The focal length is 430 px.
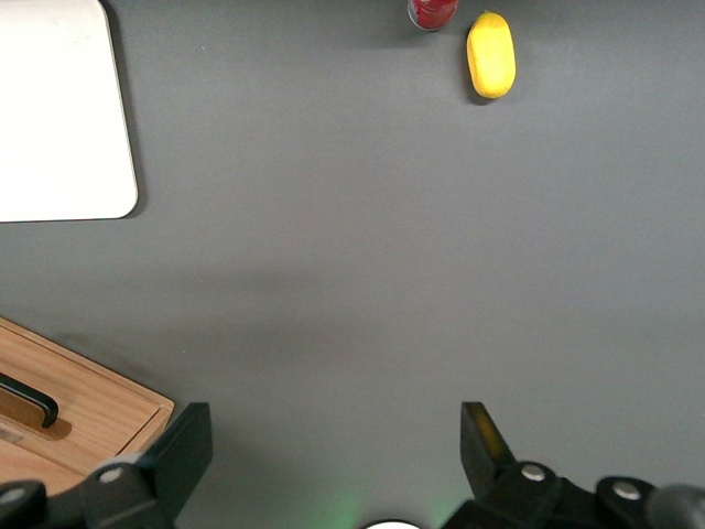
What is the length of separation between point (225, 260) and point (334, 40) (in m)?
0.30

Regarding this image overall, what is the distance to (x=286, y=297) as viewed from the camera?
572 mm

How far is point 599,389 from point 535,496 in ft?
1.97

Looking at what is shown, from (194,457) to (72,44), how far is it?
1.873 ft

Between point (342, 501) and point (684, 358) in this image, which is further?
point (342, 501)

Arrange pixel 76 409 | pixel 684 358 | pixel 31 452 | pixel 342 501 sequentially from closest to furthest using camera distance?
1. pixel 31 452
2. pixel 76 409
3. pixel 684 358
4. pixel 342 501

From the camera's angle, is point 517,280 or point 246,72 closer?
point 246,72

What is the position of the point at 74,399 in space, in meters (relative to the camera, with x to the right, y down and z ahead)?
(-0.366, 0.174, 0.544)

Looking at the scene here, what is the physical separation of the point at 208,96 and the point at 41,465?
1.511 ft

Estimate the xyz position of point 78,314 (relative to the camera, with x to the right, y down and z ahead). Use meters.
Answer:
(-0.392, 0.070, 0.592)

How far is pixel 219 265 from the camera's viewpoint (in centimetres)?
56.4

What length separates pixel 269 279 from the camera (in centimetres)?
56.7

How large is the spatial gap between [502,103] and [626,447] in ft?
1.71

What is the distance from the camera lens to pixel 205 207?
0.55 metres

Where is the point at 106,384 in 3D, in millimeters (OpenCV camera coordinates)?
(-349, 166, 586)

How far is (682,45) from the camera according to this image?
0.47 meters

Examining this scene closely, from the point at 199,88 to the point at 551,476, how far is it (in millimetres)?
542

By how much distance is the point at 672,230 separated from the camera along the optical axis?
0.53 meters

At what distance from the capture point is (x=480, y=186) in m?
0.52

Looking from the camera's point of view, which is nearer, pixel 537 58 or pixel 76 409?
pixel 537 58

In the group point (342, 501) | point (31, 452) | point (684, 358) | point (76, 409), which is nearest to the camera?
point (31, 452)

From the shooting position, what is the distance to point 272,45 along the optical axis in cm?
49.3

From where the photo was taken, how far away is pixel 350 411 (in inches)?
24.15
